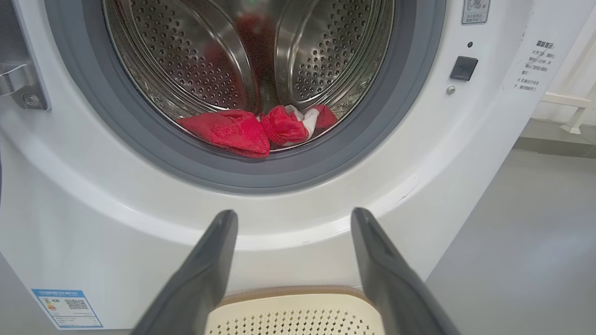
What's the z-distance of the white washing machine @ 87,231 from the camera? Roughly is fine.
The depth is 32 centimeters.
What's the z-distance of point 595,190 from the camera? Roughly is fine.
The depth is 117 centimeters.
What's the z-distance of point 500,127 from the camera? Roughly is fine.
The depth is 30 centimeters.
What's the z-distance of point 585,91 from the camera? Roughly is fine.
The depth is 127 centimeters.
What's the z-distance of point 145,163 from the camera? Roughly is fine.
The depth is 31 centimeters.
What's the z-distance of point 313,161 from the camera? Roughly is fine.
The depth is 35 centimeters.
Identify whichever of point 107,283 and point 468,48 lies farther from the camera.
Point 107,283, I'd say.
